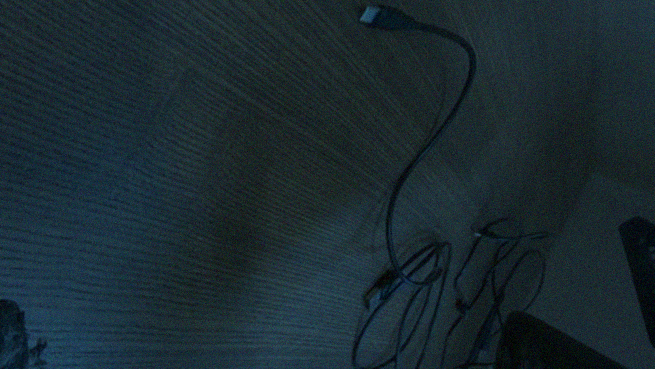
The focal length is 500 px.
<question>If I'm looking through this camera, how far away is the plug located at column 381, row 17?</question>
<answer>22.3 centimetres</answer>
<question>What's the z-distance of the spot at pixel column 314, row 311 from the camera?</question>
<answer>29.6 centimetres</answer>
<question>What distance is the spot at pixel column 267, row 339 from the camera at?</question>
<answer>26.5 centimetres</answer>
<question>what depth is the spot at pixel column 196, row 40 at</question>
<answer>15.1 centimetres</answer>
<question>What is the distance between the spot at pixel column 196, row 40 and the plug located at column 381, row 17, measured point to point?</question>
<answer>10.2 centimetres</answer>
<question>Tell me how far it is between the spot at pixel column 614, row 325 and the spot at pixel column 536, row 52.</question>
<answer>66.1 centimetres</answer>
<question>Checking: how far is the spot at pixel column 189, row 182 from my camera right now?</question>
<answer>17.4 centimetres</answer>
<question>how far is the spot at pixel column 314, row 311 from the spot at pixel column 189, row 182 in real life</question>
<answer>14.9 centimetres</answer>
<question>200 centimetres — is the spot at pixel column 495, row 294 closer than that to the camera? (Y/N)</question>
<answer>Y</answer>
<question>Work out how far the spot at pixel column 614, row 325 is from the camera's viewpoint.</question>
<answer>89.7 centimetres</answer>
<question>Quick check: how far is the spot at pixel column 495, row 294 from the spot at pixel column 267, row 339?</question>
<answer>50.9 centimetres</answer>
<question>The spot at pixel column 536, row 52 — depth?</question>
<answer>42.1 centimetres</answer>
